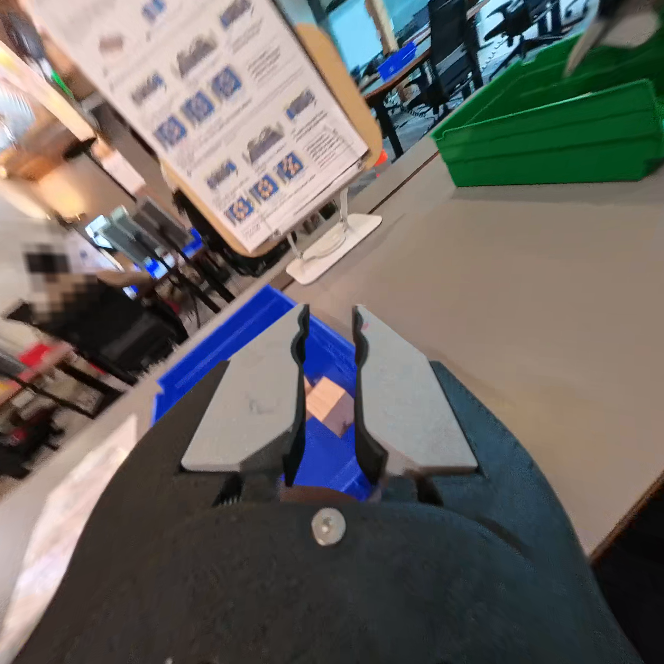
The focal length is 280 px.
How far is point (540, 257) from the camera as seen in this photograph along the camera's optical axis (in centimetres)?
31.1

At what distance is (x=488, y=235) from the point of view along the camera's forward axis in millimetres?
382

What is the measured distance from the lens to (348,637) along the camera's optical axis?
3.8cm

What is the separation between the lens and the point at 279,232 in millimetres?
491

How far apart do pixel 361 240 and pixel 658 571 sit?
1.876 feet

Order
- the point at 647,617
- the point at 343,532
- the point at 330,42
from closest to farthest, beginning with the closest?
the point at 343,532, the point at 647,617, the point at 330,42

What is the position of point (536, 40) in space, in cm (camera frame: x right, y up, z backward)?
(213.1, 302.7, -289.8)

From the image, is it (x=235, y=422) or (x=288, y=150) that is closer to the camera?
(x=235, y=422)

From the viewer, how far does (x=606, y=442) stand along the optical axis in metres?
0.184

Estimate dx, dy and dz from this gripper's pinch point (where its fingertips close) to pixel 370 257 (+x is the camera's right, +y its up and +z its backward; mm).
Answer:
(71, 124, -364)

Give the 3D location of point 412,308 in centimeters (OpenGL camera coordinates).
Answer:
(10.5, 3.1, -36.7)

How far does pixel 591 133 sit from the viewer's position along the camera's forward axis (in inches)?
11.88

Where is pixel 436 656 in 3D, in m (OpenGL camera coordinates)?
(0.014, -0.043, -0.037)

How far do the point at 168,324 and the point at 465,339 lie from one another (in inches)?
86.33

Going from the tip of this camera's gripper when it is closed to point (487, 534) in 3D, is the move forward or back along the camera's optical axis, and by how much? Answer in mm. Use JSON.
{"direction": "back", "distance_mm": 104}

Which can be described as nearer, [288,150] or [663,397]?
[663,397]

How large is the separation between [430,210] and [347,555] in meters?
0.565

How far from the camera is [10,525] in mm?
571

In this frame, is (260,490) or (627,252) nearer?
(260,490)

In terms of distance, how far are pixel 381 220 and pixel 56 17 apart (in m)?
0.562

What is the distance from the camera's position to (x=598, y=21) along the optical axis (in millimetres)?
291

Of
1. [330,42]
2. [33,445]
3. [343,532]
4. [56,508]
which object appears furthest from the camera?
[33,445]

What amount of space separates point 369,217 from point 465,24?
313.1cm

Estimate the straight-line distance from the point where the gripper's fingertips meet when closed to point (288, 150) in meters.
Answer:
0.441

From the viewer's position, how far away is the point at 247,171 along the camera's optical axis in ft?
1.533

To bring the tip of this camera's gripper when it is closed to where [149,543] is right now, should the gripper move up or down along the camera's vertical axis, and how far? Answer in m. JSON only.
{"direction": "down", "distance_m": 0.053}

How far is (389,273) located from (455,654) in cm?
44.1
